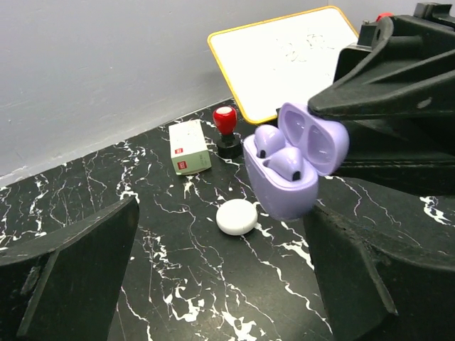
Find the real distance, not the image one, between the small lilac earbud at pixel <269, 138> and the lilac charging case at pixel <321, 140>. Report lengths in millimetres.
approx. 23 millimetres
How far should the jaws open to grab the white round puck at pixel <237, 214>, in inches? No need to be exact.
approx. 2 inches
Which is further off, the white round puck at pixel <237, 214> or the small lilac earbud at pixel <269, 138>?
the white round puck
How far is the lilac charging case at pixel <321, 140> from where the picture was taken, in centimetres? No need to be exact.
approx. 12 centimetres
